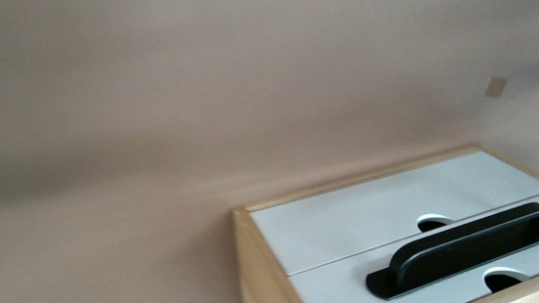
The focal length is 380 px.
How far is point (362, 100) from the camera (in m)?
0.403
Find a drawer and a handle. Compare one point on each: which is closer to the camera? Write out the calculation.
Drawer: pixel (319, 229), depth ≈ 37.5 cm
Handle: pixel (458, 248), depth ≈ 31.3 cm
Depths: 31.3 < 37.5
Answer: handle
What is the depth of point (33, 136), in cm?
30.8
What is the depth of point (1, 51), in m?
0.272
